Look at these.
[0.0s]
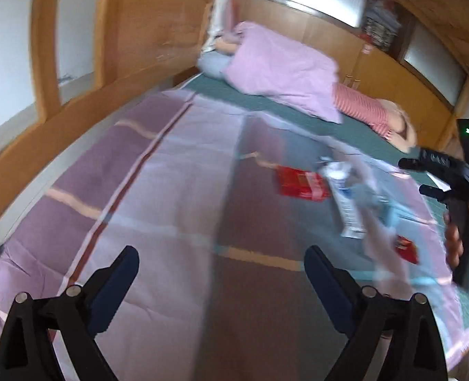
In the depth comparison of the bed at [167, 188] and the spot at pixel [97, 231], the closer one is the spot at pixel [97, 231].
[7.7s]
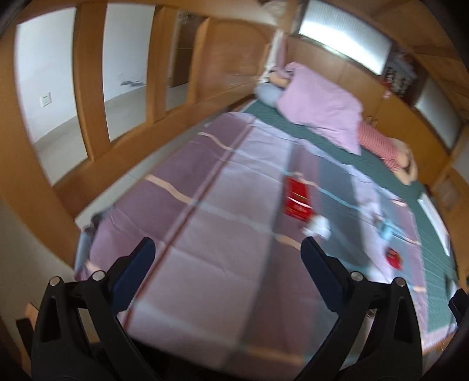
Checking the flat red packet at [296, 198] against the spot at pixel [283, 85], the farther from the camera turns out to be the spot at pixel [283, 85].
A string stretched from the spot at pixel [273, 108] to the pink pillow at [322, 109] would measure 10.0 in.
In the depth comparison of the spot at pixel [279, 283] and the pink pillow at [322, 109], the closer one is the spot at pixel [279, 283].
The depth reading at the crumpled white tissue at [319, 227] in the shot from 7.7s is 12.6 in.
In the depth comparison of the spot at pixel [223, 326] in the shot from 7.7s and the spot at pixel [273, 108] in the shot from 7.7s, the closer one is the spot at pixel [223, 326] in the shot from 7.7s.
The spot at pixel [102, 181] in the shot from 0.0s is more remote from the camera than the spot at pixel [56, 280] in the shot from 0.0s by 4.5 in.
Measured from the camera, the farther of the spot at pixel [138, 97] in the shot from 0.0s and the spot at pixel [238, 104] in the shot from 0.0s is the spot at pixel [238, 104] in the shot from 0.0s.
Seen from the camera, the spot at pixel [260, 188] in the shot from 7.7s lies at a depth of 15.8 in.
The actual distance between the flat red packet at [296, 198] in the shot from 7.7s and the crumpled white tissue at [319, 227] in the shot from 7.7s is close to 3.2 in.
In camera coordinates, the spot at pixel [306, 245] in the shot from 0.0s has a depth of 11.5 in.
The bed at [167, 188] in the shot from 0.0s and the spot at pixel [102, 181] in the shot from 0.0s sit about 4.1 in from each other.
